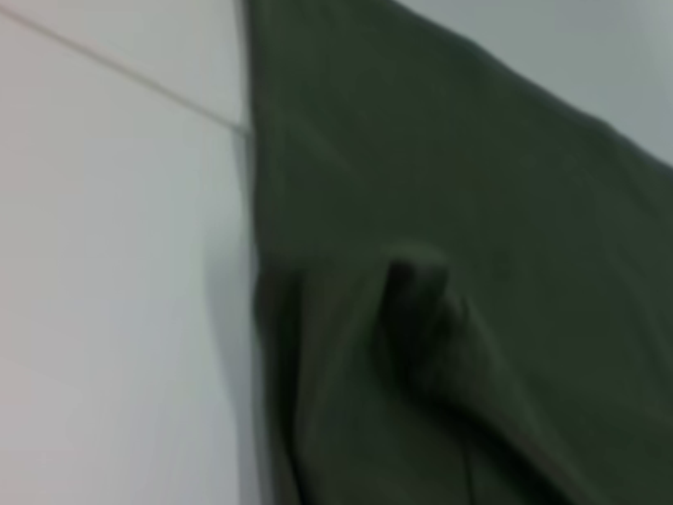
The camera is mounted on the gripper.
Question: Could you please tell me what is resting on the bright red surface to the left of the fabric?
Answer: The surface to the left of the fabric is whitish rather than red, and nothing distinct is resting on it.

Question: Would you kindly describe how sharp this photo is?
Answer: The photo is quite blurry, with soft edges and little fine detail.

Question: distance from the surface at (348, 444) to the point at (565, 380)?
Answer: That's roughly 12.2 centimeters.

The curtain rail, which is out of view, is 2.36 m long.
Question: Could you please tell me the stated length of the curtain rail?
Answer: 2.36 m

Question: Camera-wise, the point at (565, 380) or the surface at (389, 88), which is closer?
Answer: Going with the point at (565, 380).

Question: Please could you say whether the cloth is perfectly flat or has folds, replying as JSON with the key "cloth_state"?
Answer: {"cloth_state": "has folds"}

